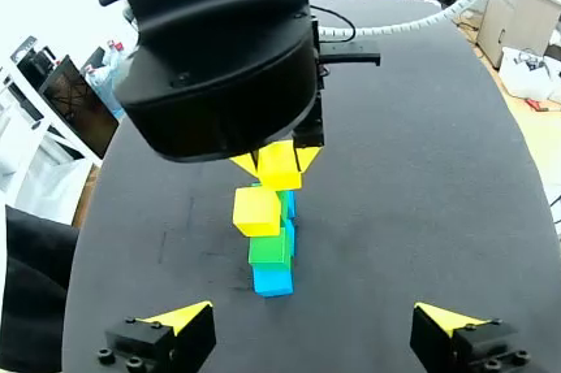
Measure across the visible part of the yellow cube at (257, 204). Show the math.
True size: about 3.7 cm
Endpoints: (257, 187), (257, 235)
Size in the image = 235 - 187 = 48 px
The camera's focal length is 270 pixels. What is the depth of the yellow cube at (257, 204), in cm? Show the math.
Depth = focal length * true size / size in the image = 270 * 3.7 / 48 = 20.8 cm
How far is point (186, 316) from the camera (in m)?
0.085
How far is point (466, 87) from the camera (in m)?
0.363
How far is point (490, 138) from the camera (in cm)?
31.7
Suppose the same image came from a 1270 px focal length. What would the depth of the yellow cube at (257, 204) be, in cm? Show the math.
Depth = focal length * true size / size in the image = 1270 * 3.7 / 48 = 97.9 cm
